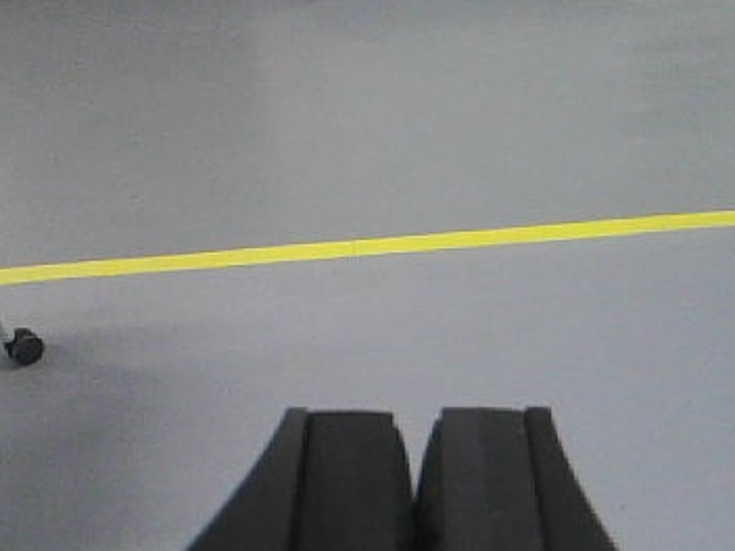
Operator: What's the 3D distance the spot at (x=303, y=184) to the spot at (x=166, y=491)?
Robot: 0.86 meters.
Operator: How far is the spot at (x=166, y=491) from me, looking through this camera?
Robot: 1.41 meters.
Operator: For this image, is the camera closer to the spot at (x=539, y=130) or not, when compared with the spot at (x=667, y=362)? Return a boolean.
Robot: False
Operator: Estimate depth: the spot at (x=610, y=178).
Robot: 2.02 meters.
